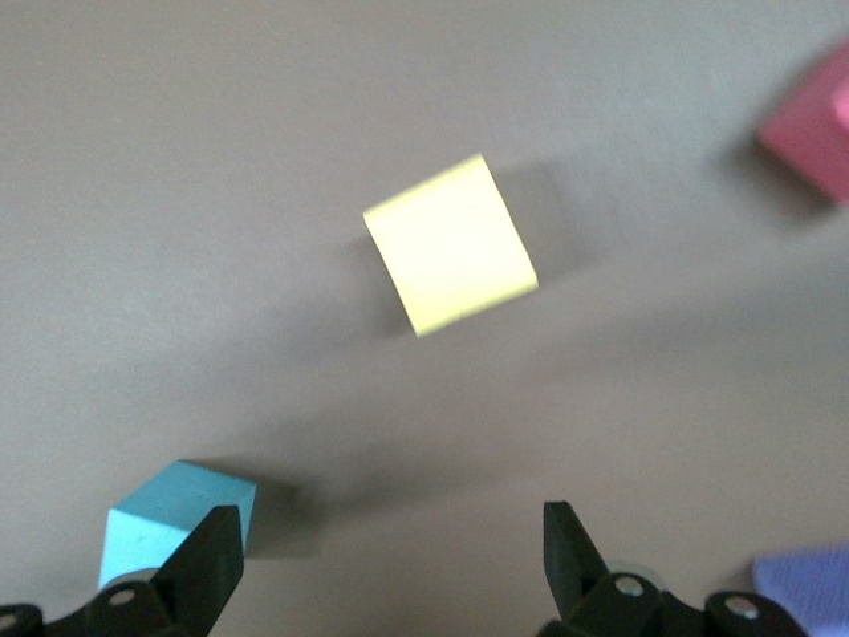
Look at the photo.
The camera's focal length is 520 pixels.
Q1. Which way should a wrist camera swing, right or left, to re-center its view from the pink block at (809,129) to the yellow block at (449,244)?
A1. left

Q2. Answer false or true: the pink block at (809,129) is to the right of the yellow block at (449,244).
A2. true

